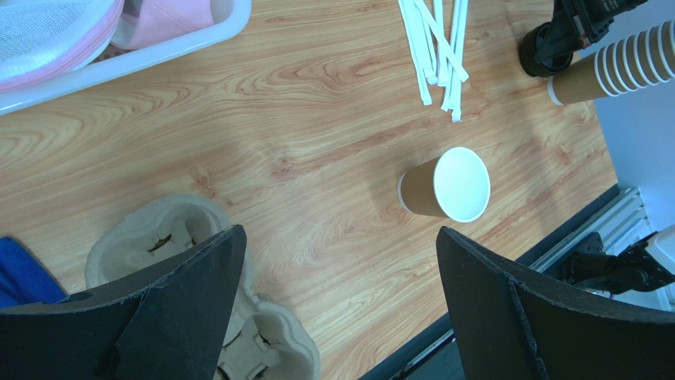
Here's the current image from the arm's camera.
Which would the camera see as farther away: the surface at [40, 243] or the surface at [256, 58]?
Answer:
My answer is the surface at [256, 58].
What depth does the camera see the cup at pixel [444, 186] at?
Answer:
Looks like 394 millimetres.
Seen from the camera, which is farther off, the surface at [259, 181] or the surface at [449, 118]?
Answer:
My answer is the surface at [449, 118].
